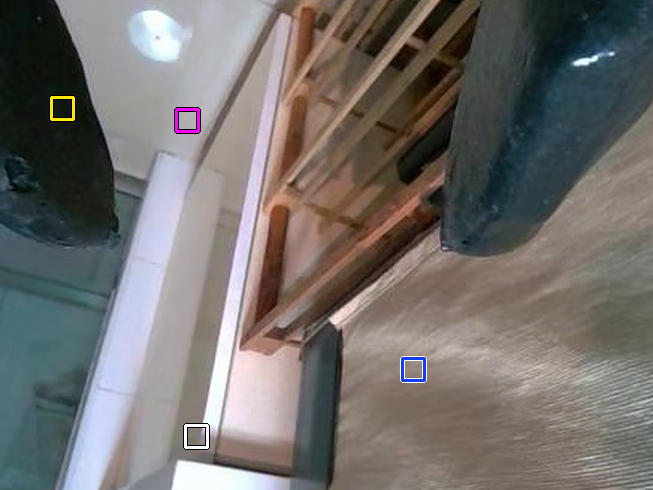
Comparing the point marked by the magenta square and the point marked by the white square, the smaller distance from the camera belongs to the point marked by the white square.
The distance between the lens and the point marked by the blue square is 0.353m.
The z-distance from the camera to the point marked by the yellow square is 0.084m.
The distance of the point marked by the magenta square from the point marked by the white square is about 0.728m.
